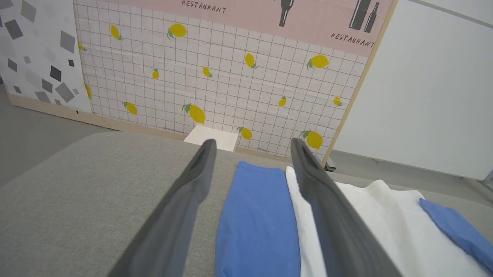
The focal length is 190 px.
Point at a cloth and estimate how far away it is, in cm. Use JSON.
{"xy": [257, 249], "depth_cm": 24.7}
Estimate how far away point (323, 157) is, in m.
0.981
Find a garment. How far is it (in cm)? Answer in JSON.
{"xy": [307, 243], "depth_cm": 26.2}
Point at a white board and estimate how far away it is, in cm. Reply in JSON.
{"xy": [418, 124], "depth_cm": 105.0}
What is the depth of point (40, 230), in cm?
22.0
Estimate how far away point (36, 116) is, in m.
1.043
